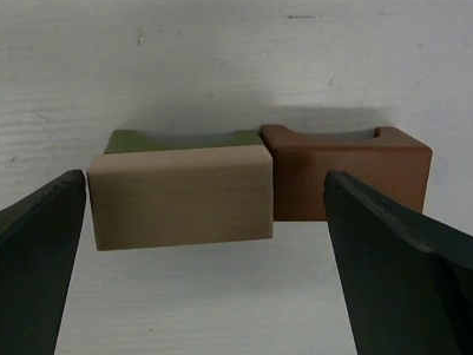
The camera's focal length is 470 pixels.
1. Looking at this photo, which side of the wood block tower located at (256, 173) holds the tan block located at (181, 202), right or left?
A: right
B: left
B
2. If someone behind the camera can't find the tan block located at (181, 202), should I say check to the right or left of the wood block tower located at (256, 173)?
A: left
B: right
A
